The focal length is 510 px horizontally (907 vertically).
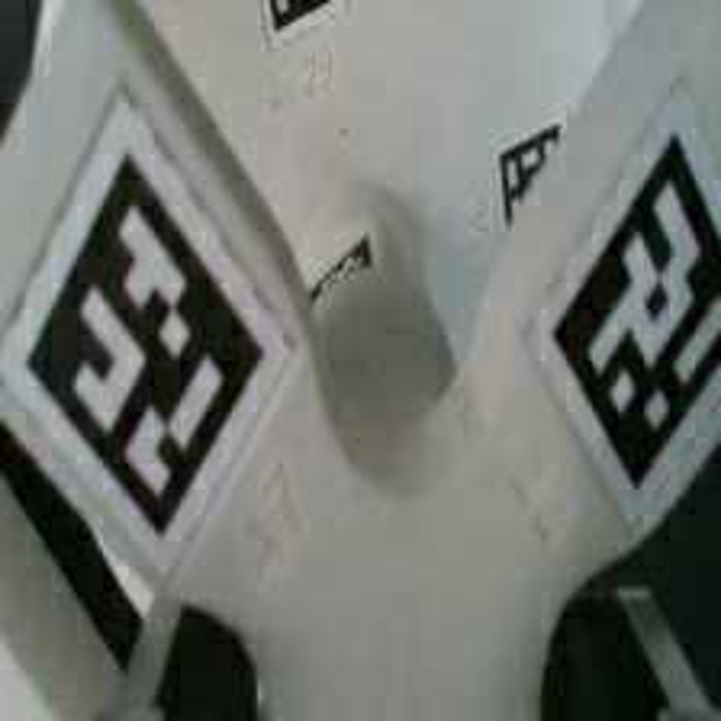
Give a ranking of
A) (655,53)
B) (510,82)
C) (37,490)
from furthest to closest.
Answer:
(37,490)
(510,82)
(655,53)

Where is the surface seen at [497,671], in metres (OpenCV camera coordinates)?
(0.017, 0.023, 0.066)

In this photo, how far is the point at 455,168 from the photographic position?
173 mm

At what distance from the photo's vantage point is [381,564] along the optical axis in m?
0.06

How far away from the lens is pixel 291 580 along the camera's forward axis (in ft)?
0.20

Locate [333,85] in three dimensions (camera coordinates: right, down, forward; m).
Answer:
(-0.011, -0.049, 0.164)

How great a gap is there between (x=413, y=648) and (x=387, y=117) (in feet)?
0.40

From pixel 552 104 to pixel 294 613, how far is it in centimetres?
14.5

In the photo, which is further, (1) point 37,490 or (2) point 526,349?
(1) point 37,490

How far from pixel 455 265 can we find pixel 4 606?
174 mm

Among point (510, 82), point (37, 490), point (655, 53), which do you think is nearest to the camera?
point (655, 53)

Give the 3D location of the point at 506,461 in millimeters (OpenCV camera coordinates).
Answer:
(16, 7, 59)

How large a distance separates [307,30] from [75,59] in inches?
4.78

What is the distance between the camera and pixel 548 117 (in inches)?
6.74

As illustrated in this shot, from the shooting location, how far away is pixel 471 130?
170mm

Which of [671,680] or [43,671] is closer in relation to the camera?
[671,680]

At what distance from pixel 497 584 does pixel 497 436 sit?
0.01m

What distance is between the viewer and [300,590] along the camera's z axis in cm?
6.1

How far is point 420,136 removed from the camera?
0.17 metres

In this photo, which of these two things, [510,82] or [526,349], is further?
[510,82]

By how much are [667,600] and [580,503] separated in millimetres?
205

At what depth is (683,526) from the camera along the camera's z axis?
0.717ft

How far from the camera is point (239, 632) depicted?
0.202ft
